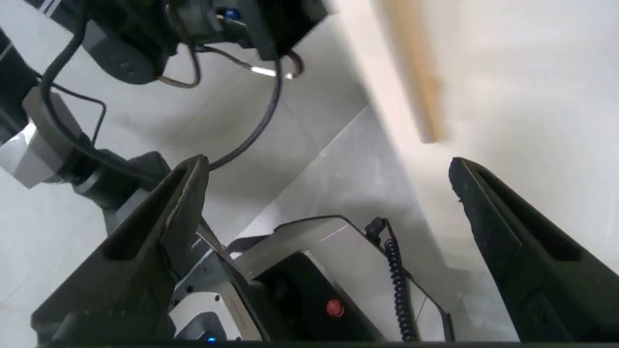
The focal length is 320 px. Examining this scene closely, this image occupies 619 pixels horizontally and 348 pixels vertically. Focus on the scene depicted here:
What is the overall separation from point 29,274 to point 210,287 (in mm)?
559

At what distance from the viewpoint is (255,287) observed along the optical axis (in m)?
0.549

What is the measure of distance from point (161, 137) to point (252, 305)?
1.484ft

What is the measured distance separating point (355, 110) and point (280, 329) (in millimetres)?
692

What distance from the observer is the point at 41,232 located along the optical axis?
2.264 feet

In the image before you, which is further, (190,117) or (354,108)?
(354,108)

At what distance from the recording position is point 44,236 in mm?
698

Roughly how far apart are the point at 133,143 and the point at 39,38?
247 mm

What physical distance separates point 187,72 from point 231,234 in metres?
0.528

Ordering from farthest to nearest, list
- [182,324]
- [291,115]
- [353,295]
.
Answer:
[291,115]
[353,295]
[182,324]

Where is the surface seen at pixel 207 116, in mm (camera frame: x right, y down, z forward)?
(-239, -133, 752)

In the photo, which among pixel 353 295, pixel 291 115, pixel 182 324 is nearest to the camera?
pixel 182 324

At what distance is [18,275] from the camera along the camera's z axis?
28.08 inches

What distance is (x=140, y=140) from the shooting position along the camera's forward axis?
703 mm

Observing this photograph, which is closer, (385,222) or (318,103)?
(385,222)

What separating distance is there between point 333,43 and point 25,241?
0.851 meters

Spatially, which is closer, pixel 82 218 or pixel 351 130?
pixel 82 218

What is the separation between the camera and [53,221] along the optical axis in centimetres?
69.2

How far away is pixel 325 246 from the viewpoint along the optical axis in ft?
2.247

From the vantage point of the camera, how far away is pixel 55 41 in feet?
1.747

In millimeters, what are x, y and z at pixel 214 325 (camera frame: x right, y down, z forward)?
(-135, 222, 453)

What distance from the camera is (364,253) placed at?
26.04 inches

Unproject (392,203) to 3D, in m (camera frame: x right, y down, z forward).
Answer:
(0.219, 0.082, 0.821)
